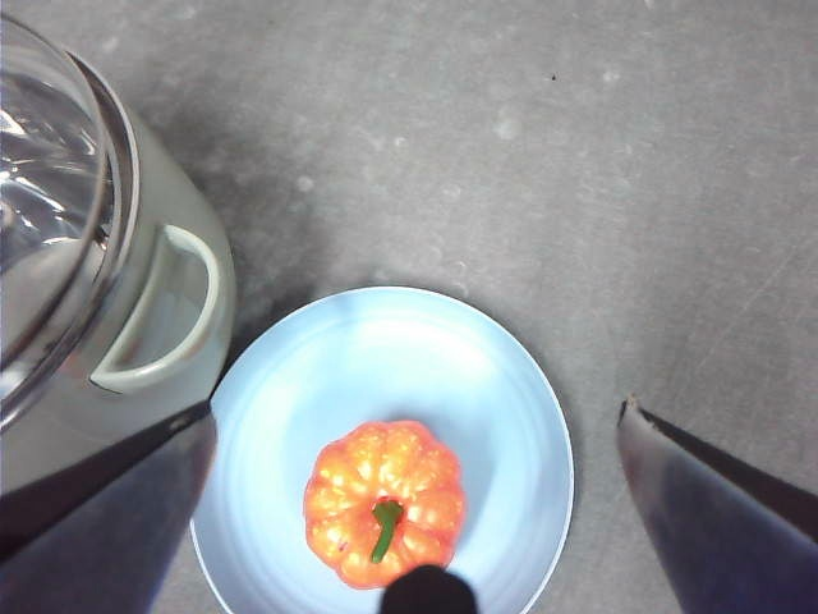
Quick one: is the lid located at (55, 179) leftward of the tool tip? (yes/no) yes
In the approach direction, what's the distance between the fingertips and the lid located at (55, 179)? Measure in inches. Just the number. 9.0
